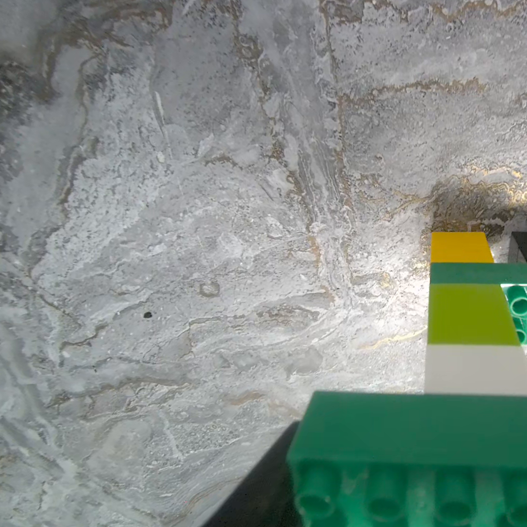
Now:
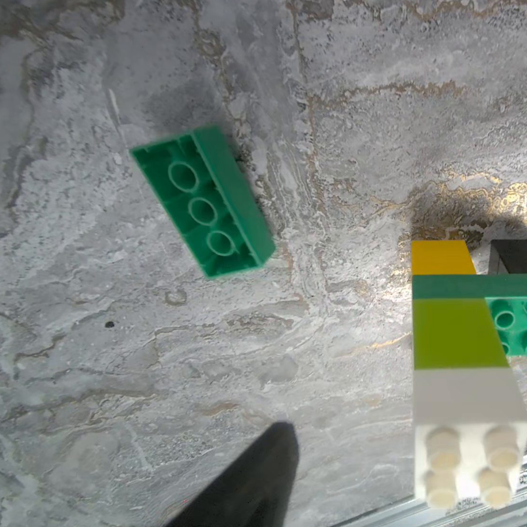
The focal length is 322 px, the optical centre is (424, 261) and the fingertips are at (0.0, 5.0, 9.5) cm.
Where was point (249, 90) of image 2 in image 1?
[283, 90]
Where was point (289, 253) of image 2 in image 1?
[317, 246]
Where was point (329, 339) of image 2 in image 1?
[352, 331]
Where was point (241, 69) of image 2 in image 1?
[276, 70]
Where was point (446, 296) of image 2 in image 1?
[462, 282]
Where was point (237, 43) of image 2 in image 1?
[273, 46]
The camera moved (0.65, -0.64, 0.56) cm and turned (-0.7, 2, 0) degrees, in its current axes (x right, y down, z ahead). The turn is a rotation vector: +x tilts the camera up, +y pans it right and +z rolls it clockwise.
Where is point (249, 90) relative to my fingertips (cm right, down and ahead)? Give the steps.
In image 1: (283, 90)
Lens distortion: small
Without the rotation = (283, 90) rotated by (0.7, -2, 0) degrees = (268, 82)
Shift in x = 268 - 249 = 19 px
Pixels from centre = 268 - 424 = -156 px
Depth = (focal length * move right - pixels from centre * move ahead) / shift = (322 * 0.65 - (-156) * 0.56) / 19 = (209.3 - (-87.36)) / 19 = 296.66 / 19 = 15.6 cm
Right of the camera: about -8.5 cm
Down from the camera: about -7.8 cm
Offset = (right, down, depth) - fingertips = (-8.5, -7.8, 15.6) - (0.0, 5.0, 9.5) = (-8.5, -12.8, 6.1) cm
Would closing now pinch that exact spot? no
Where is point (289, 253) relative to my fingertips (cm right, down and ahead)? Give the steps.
In image 1: (317, 246)
Lens distortion: small
Without the rotation = (317, 246) rotated by (0.7, -2, 0) degrees = (304, 242)
Shift in x = 304 - 289 = 15 px
Pixels from centre = 304 - 424 = -120 px
Depth = (focal length * move right - pixels from centre * move ahead) / shift = (322 * 0.65 - (-120) * 0.56) / 15 = (209.3 - (-67.2)) / 15 = 276.5 / 15 = 18.4 cm
Right of the camera = (x - centre x) * depth / focal length = (289 - 424) * 18.4 / 322 = -7.7 cm
Down from the camera = (y - centre y) * depth / focal length = (253 - 261) * 18.4 / 322 = -0.5 cm
Offset = (right, down, depth) - fingertips = (-7.7, -0.5, 18.4) - (0.0, 5.0, 9.5) = (-7.7, -5.5, 8.9) cm
Would closing now pinch that exact spot? no
